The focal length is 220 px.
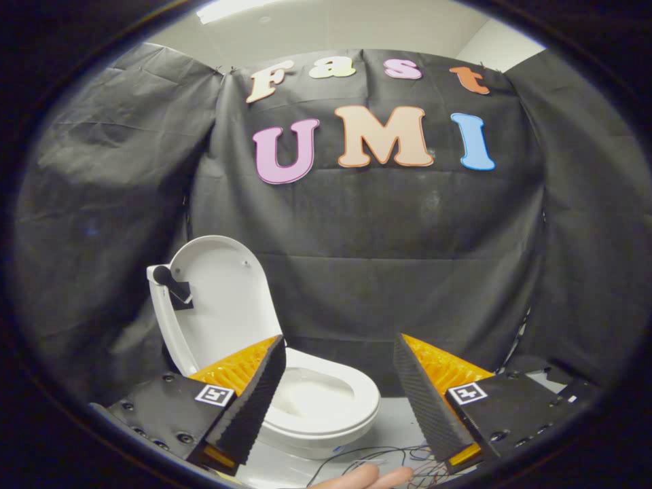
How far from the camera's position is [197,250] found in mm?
515

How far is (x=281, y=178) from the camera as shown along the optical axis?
849mm

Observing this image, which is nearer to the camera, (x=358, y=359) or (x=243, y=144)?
(x=358, y=359)

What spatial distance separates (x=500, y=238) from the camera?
27.01 inches

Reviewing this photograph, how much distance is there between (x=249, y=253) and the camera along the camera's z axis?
2.136ft

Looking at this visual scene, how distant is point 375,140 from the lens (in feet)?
2.378

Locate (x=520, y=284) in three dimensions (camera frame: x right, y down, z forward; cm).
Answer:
(81.4, 18.3, 65.5)

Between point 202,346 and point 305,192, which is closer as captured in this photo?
point 202,346

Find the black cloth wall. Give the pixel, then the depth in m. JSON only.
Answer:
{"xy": [380, 258], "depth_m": 0.779}

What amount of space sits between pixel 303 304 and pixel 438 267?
21.23 inches

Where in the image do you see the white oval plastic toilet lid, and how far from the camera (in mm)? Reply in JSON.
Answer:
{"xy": [219, 299], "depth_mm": 543}

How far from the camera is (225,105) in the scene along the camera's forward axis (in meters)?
0.897

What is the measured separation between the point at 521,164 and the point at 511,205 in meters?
0.238

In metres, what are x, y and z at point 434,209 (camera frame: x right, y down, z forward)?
(0.390, -0.150, 0.732)

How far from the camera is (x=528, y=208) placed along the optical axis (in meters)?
0.638

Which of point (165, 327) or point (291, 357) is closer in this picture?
point (165, 327)

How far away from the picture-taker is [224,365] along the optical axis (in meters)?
0.098

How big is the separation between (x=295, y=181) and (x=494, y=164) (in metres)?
0.818

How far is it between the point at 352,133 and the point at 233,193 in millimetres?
574
